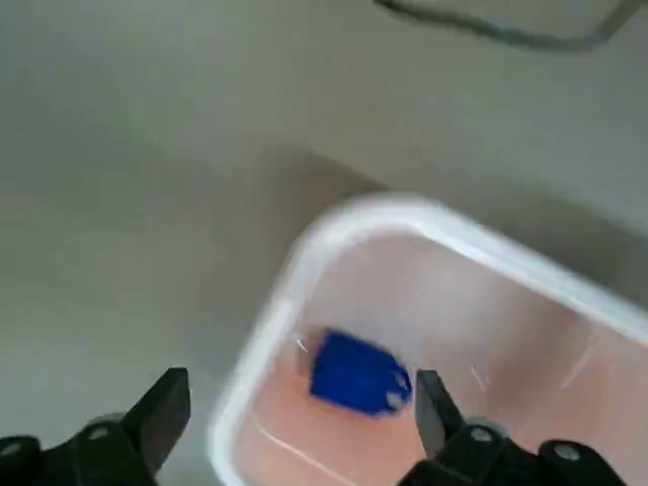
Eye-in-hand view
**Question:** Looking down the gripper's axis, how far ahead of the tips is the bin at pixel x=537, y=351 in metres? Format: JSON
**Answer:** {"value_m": 0.222}

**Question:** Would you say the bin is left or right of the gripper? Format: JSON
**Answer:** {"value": "right"}

